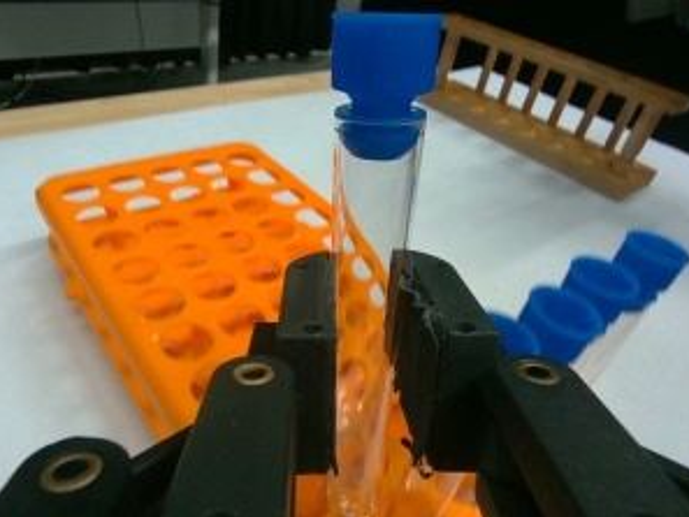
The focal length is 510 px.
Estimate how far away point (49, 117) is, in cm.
44.4
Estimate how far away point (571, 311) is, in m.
0.112
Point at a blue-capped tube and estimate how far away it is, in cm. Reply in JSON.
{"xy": [383, 42], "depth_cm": 6.7}
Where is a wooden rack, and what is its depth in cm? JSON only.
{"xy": [599, 165], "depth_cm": 44.4}
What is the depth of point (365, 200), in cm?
7.7
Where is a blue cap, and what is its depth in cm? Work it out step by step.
Position in the image: (562, 318)
Edge pixels: (531, 291), (584, 347)
Apparent span = √((584 - 531)² + (347 - 291)²) = 77 px
Actual span ≈ 1.6 cm
Distance = focal length × actual span / apparent span = 510 × 1.6 / 77 = 10.6 cm
